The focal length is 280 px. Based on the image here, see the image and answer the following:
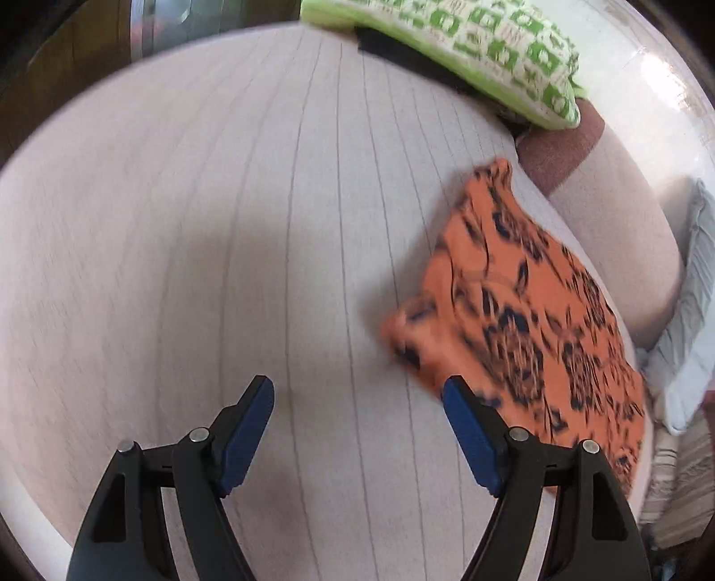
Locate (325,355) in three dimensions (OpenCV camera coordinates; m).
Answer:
(-0.015, 0.024, 0.136)

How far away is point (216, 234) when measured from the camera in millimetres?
130

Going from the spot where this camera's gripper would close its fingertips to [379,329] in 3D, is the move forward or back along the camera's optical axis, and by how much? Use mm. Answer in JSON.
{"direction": "forward", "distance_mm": 22}

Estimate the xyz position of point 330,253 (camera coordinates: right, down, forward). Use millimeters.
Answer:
(-15, -31, 154)

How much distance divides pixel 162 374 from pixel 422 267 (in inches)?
6.48

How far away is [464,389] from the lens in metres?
0.10

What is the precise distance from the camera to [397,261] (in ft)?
0.56

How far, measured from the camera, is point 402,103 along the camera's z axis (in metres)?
0.24

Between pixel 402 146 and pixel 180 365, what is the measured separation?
0.24 meters

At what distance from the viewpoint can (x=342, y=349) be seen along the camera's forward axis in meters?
0.14

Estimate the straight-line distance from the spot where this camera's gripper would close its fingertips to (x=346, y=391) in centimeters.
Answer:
1.0

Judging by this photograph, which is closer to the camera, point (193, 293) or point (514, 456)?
point (514, 456)

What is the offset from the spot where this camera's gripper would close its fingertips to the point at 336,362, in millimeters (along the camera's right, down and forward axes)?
(-10, -7, 7)

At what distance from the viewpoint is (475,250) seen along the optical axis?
17.7 centimetres

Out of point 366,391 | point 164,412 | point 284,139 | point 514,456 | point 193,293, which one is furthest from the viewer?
point 284,139

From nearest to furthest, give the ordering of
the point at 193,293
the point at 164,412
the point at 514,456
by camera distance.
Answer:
1. the point at 514,456
2. the point at 164,412
3. the point at 193,293

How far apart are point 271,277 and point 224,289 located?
0.98 inches

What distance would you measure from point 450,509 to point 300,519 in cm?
9.7

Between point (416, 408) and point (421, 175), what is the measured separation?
0.18m

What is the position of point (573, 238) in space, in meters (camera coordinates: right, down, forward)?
(0.371, -0.118, 0.355)

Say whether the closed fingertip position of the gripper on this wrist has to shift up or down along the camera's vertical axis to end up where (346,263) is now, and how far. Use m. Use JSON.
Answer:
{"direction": "up", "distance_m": 0.060}

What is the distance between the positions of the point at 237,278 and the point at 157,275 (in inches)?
1.73

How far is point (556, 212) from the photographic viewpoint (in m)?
0.35

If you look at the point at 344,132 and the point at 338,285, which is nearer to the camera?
the point at 338,285

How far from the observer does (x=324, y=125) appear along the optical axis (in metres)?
0.19

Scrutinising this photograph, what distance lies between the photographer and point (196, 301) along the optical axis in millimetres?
116

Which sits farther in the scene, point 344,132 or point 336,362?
point 344,132
